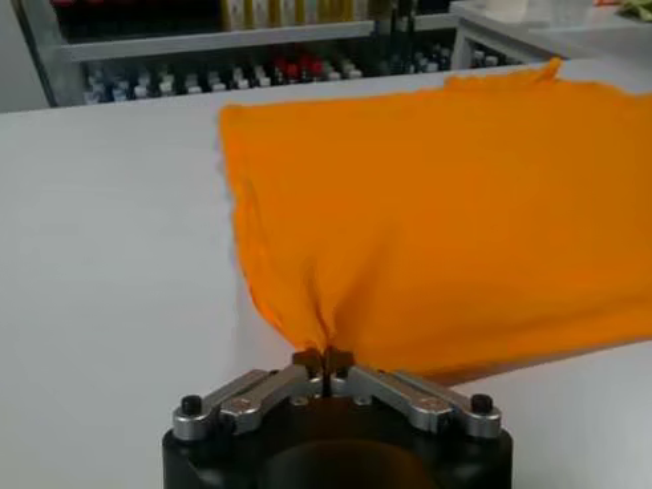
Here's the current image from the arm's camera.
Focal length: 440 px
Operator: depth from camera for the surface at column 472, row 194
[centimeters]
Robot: 40.1 centimeters
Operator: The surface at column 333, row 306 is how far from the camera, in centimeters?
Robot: 28.6 centimeters
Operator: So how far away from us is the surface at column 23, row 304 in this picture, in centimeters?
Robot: 28.9 centimeters
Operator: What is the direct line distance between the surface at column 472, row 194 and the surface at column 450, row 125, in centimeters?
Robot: 14.6 centimeters
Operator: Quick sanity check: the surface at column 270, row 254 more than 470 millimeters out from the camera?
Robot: nope
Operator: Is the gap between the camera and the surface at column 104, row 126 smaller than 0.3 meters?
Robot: nope
